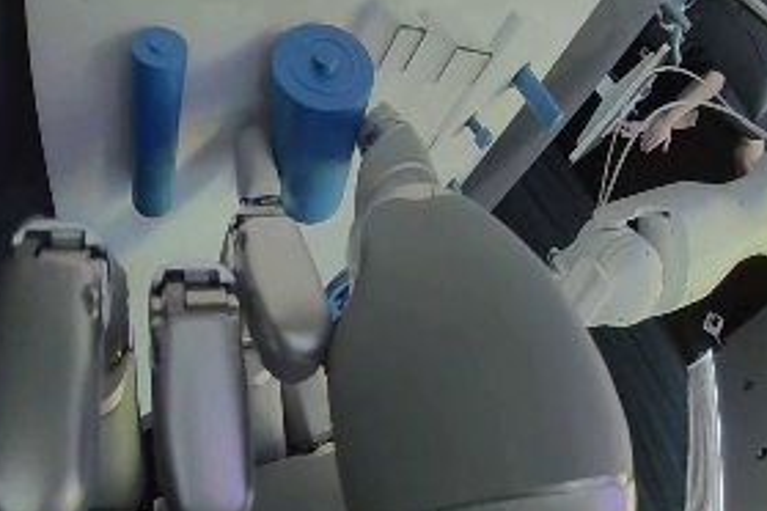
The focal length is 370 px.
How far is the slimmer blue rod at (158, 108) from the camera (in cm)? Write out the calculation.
Actual size ≈ 4.7 cm
Opposite edges: (158, 28), (158, 215)
Size in the image = 215 - 28 = 187 px
Distance from the camera = focal length · actual size / size in the image = 370 · 4.7 / 187 = 9.3 cm
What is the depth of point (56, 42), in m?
0.068
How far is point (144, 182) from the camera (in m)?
0.100
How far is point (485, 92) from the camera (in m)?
0.238
